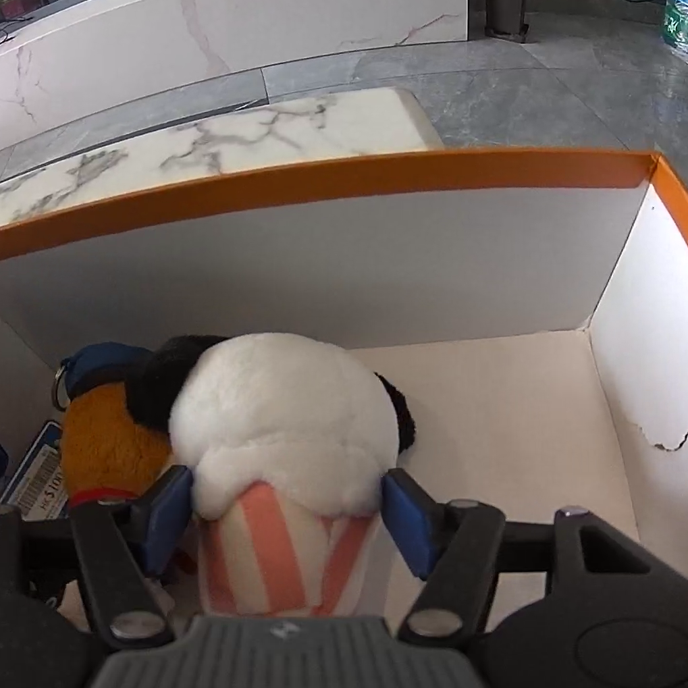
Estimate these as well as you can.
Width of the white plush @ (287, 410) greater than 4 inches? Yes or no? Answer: No.
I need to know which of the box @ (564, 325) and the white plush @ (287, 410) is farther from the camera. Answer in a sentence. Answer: When the box @ (564, 325) and the white plush @ (287, 410) are compared by camera distance, the farther is the box.
